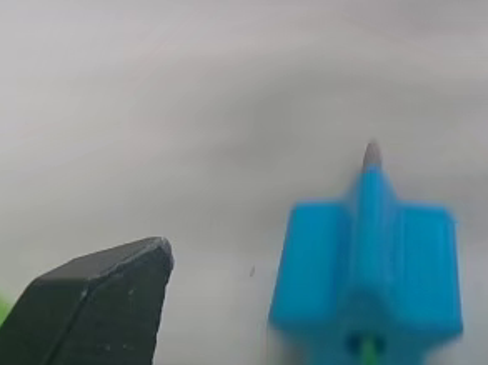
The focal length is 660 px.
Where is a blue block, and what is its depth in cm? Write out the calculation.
Pixel: (367, 270)
Endpoints: (280, 266), (457, 274)
Apparent size = sqrt((457 - 280)^2 + (274 - 266)^2) = 177 px
Real size: about 3.0 cm
Depth = focal length * real size / apparent size = 660 * 3.0 / 177 = 11.2 cm
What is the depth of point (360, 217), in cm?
11.5
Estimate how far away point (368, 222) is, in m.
0.11
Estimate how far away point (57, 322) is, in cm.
6.7
